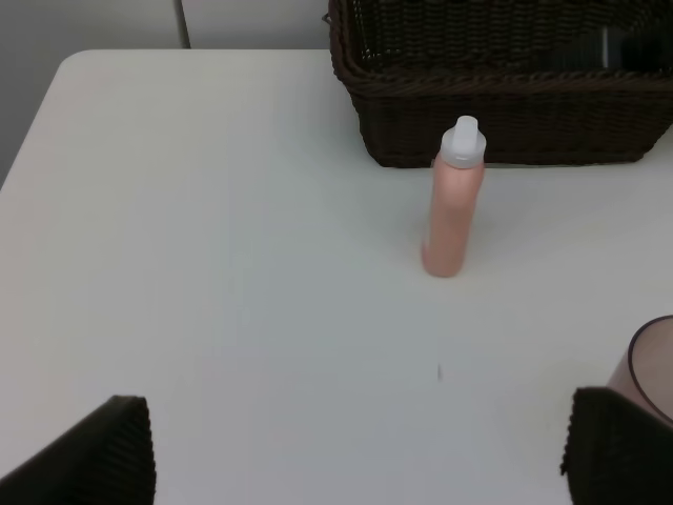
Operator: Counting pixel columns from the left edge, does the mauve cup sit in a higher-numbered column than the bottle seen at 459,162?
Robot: Yes.
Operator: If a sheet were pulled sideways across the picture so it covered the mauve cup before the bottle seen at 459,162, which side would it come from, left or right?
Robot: Right.
